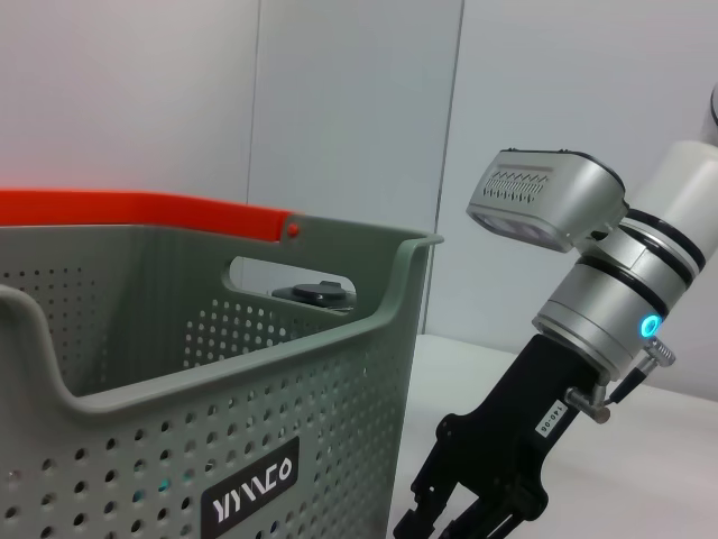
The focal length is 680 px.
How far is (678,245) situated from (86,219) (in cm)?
37.1

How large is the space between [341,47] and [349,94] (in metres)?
0.05

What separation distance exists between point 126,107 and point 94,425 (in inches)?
13.63

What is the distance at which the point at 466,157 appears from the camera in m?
0.91

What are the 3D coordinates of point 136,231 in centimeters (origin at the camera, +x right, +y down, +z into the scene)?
(-15.6, -3.1, 49.9)

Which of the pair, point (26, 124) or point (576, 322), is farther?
point (26, 124)

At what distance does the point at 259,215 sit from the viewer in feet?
1.59

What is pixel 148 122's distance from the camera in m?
0.51

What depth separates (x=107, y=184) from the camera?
490 millimetres

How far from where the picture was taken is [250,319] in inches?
19.37

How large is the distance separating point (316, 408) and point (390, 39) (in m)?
0.57

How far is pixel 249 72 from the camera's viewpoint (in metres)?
0.59

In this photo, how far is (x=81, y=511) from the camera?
20.1 centimetres

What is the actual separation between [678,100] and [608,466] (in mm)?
453

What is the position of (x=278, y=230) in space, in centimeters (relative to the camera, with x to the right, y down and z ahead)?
(-5.1, -3.0, 47.8)

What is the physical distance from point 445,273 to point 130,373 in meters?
0.52

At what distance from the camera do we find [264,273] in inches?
26.09

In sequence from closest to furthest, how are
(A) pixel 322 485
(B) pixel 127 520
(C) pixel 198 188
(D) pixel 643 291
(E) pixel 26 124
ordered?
(B) pixel 127 520 < (A) pixel 322 485 < (D) pixel 643 291 < (E) pixel 26 124 < (C) pixel 198 188

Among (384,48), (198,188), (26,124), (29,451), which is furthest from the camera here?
(384,48)

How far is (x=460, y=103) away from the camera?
2.966ft

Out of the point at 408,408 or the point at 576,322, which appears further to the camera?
the point at 408,408

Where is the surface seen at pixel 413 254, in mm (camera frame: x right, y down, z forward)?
(32, -10, 351)

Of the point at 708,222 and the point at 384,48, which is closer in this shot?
the point at 708,222
